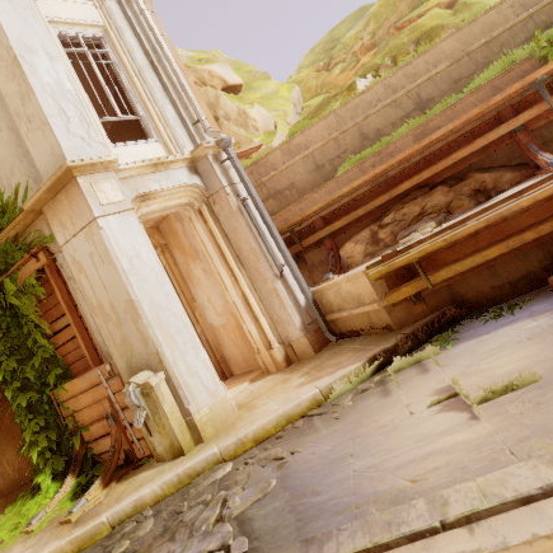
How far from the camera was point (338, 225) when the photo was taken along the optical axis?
898cm

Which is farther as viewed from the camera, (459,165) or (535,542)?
(459,165)

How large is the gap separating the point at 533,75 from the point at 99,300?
25.4 feet

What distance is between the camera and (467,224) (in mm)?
5687

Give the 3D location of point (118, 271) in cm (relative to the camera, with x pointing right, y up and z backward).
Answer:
(-236, 8, -583)

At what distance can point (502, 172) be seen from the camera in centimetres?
782

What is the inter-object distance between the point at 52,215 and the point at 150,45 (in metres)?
4.48

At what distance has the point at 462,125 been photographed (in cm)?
785

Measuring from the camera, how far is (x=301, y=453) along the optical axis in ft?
14.6

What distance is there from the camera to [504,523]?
2.50m

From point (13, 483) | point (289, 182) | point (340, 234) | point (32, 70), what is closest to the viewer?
point (32, 70)

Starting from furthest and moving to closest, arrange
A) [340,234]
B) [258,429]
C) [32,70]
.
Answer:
1. [340,234]
2. [32,70]
3. [258,429]

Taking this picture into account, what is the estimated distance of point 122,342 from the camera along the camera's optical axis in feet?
19.8

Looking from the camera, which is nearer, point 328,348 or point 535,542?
point 535,542

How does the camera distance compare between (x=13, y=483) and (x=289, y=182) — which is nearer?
(x=13, y=483)

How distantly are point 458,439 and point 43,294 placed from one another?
671 cm

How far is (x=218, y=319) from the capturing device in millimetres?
9247

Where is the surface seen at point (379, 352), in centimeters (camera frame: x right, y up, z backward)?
(136, -101, -580)

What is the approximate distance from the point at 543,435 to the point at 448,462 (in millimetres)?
627

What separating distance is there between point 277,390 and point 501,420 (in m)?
3.63

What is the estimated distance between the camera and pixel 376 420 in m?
4.38

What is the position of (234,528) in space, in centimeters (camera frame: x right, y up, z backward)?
(-39, -216, -364)

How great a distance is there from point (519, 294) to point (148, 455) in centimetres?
587
